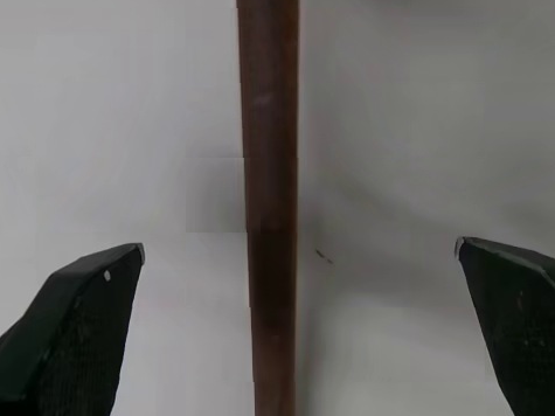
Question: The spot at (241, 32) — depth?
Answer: approx. 8.4 cm

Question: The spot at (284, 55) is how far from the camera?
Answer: approx. 8.4 cm

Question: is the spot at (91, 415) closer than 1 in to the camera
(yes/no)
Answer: no

